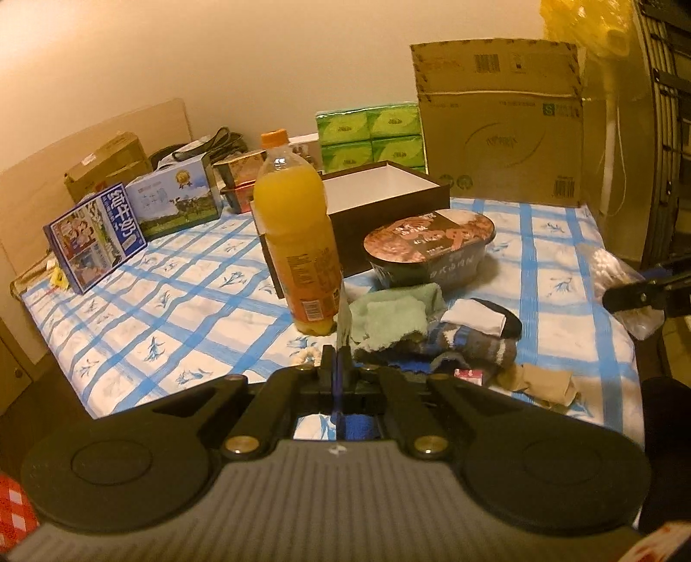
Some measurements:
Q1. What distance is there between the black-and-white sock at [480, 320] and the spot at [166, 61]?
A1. 220.6 cm

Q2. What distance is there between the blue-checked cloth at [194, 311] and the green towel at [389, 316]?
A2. 36.8 cm

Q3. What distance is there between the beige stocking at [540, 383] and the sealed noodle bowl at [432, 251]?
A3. 22.0 cm

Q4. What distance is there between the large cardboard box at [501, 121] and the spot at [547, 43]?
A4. 23.4 cm

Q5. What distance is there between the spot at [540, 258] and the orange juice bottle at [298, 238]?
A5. 43.0 cm

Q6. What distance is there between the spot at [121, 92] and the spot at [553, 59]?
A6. 198.3 cm

